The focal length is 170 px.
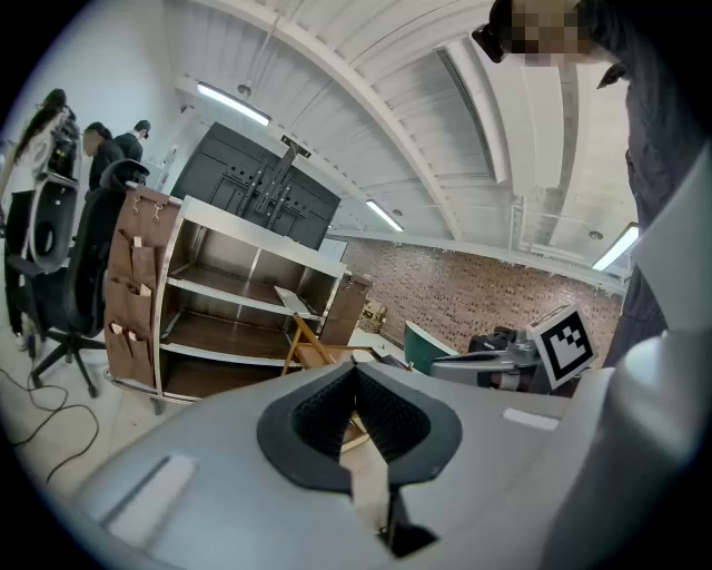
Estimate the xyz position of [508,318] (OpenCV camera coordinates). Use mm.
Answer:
(2727, 624, 2367)

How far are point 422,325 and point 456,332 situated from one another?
73.4 centimetres

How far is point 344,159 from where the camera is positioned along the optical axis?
259.5 centimetres

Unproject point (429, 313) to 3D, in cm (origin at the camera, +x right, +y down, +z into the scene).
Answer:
(156.9, 62.6, 339.2)

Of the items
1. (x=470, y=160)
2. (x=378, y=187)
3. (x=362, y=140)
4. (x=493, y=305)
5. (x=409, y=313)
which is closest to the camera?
(x=470, y=160)

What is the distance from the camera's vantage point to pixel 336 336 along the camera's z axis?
0.99 metres

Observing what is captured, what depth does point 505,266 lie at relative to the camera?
262.4 cm

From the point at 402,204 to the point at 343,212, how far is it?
2.22 m

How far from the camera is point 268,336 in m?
0.99

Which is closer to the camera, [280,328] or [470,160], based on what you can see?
[280,328]

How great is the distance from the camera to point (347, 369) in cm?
9.7

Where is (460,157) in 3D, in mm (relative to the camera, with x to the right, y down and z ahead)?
(1297, -1591, 1612)

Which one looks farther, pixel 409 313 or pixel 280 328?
pixel 409 313

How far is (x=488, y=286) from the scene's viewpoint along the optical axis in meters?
2.75

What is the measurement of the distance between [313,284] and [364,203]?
3.50 meters

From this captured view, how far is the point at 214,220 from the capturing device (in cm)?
45.8

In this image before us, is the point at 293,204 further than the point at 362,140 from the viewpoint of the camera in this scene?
No

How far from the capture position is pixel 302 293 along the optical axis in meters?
1.14

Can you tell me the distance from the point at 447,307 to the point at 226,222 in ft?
11.90

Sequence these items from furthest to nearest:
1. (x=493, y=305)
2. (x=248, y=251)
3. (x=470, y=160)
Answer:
(x=493, y=305)
(x=470, y=160)
(x=248, y=251)

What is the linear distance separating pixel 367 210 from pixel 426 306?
2.90 m

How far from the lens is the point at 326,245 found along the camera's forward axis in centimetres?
386.2

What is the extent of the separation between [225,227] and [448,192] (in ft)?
9.81
